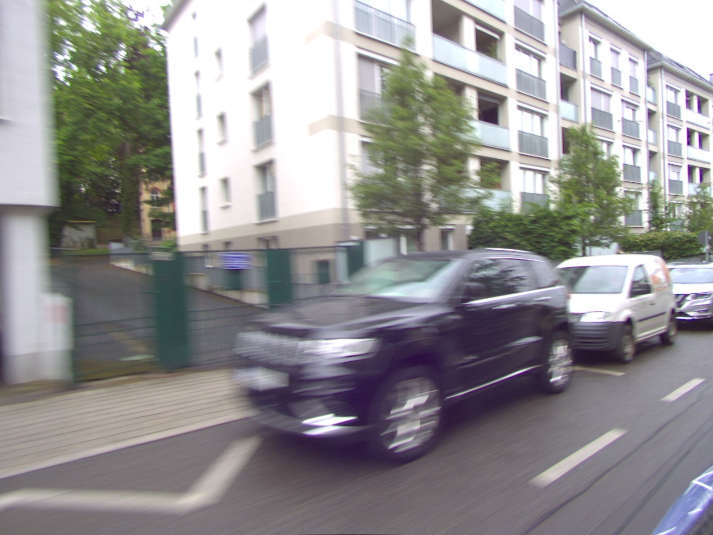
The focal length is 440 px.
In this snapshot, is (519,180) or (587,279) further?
(519,180)

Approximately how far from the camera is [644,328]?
779 cm

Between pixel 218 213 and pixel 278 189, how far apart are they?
5672mm

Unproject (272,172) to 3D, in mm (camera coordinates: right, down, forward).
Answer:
(-3320, -3579, 17206)

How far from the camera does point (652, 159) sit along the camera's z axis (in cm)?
3225

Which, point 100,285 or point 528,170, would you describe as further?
point 528,170

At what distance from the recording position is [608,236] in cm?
1605

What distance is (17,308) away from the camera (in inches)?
294

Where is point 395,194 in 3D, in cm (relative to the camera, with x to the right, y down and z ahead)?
(90, -163, 1028)

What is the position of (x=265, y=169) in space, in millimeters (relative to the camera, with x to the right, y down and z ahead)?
(-3708, -3833, 17897)

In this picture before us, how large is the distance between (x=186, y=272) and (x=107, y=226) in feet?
240

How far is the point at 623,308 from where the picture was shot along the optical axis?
722 cm

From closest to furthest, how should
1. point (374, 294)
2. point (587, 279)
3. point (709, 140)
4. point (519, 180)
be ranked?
1. point (374, 294)
2. point (587, 279)
3. point (519, 180)
4. point (709, 140)

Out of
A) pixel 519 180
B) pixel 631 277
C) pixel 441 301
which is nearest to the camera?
pixel 441 301

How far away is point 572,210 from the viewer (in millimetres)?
14197

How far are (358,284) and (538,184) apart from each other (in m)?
19.4

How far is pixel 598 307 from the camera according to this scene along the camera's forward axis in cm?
718

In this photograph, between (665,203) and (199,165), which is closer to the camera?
(199,165)

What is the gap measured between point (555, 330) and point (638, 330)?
300cm

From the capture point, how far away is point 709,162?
36867 mm

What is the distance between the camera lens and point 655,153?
1267 inches

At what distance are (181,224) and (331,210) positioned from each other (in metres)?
14.3

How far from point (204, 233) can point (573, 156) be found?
1674cm
